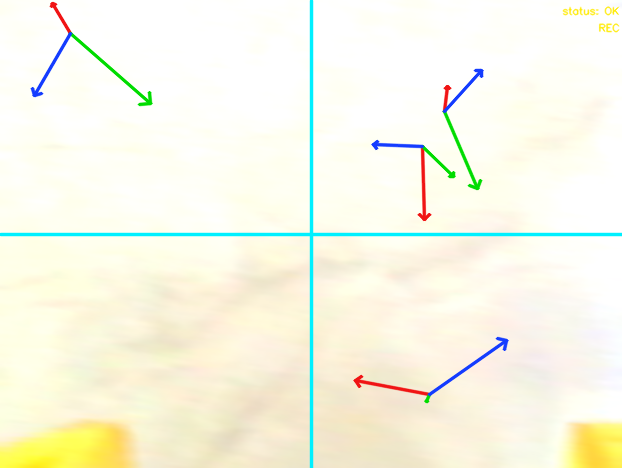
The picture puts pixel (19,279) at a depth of 8.3 in.
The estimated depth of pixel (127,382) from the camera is 9.2 in.
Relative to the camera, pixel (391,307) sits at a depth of 12.2 in.
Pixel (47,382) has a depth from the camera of 8.5 in.
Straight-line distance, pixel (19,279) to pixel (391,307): 5.4 in.
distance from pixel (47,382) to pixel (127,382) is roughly 0.9 in
